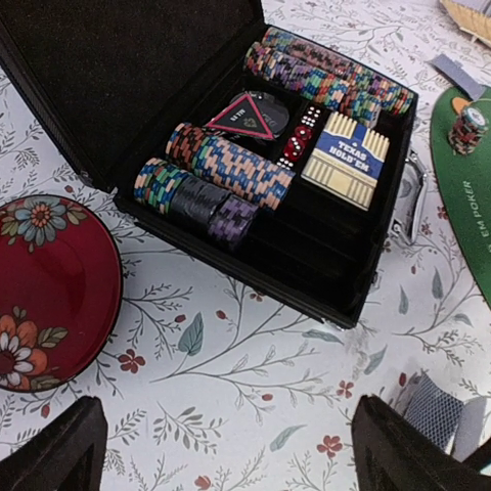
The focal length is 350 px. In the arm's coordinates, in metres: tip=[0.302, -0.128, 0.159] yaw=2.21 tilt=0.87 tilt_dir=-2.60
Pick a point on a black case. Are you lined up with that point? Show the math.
Black case: at (109, 74)
Going straight down, the gripper lands at: (206, 399)
Offset right in the image ≈ -0.080 m
Offset up in the image ≈ 0.210 m
Image right, in the arm's axes = (cos(yaw), sin(yaw)) = (cos(2.21), sin(2.21)) = (-0.597, 0.803)
Image up, in the arm's axes = (-sin(yaw), cos(yaw)) = (-0.803, -0.597)
Move = offset right × image right + offset up × image up = -0.080 × (-0.597, 0.803) + 0.210 × (-0.803, -0.597) = (-0.121, -0.190) m
New position = tip + move = (0.302, -0.128) + (-0.121, -0.190) = (0.181, -0.318) m
Length of the move = √((-0.121)² + (-0.190)²) = 0.225 m
Lined up (within 0.02 m)? 0.225 ≥ 0.02, so no
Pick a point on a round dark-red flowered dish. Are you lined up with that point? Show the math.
Round dark-red flowered dish: at (34, 299)
Going straight down, the gripper lands at: (206, 399)
Offset right in the image ≈ -0.137 m
Offset up in the image ≈ 0.066 m
Image right, in the arm's axes = (cos(yaw), sin(yaw)) = (cos(2.21), sin(2.21)) = (-0.597, 0.803)
Image up, in the arm's axes = (-sin(yaw), cos(yaw)) = (-0.803, -0.597)
Move = offset right × image right + offset up × image up = -0.137 × (-0.597, 0.803) + 0.066 × (-0.803, -0.597) = (0.029, -0.149) m
New position = tip + move = (0.302, -0.128) + (0.029, -0.149) = (0.331, -0.277) m
Length of the move = √(0.029² + (-0.149)²) = 0.152 m
Lined up (within 0.02 m)? 0.152 ≥ 0.02, so no
